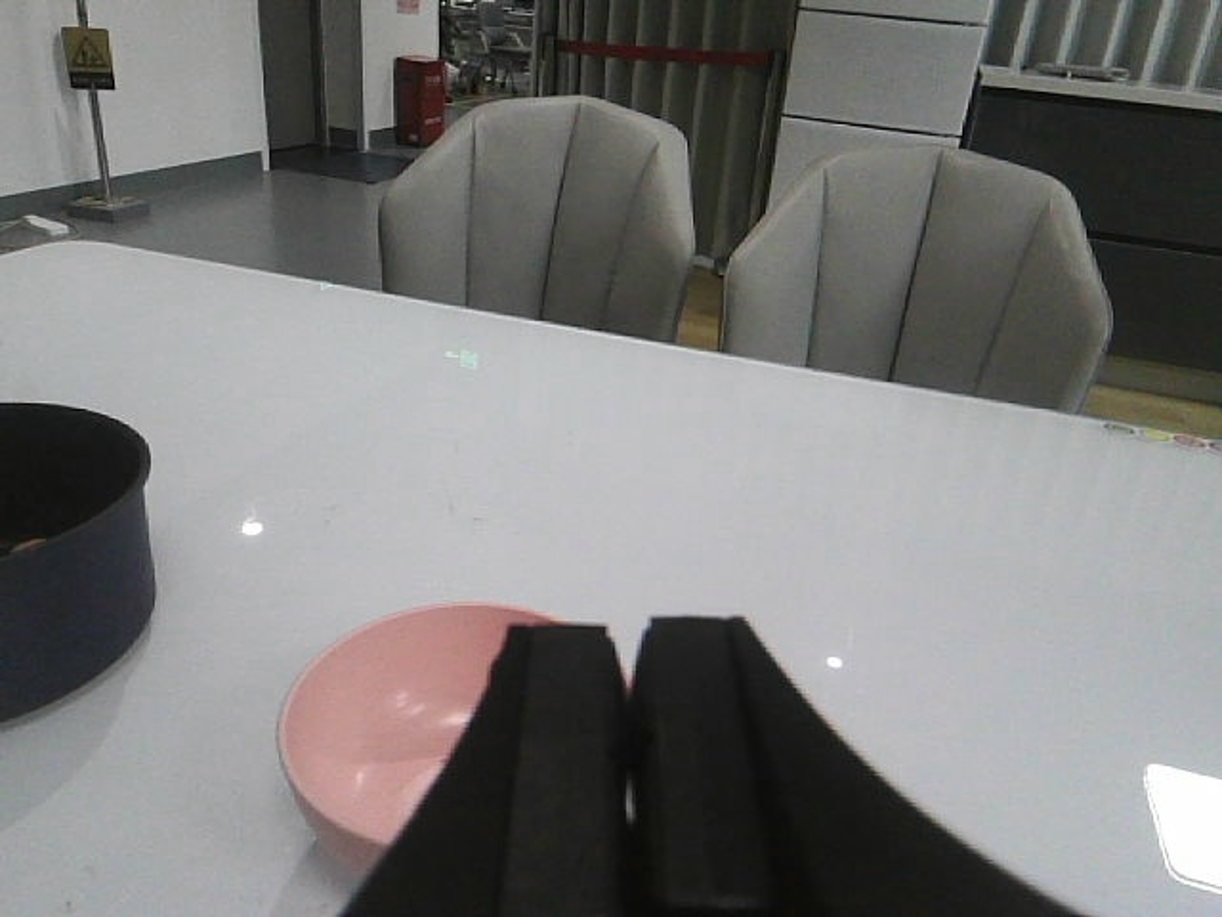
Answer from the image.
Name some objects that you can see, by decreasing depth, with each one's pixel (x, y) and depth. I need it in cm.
1. beige chair: [569, 211], 140.4 cm
2. beige chair: [951, 270], 123.1 cm
3. black pot: [77, 575], 40.2 cm
4. pink bowl: [371, 725], 36.9 cm

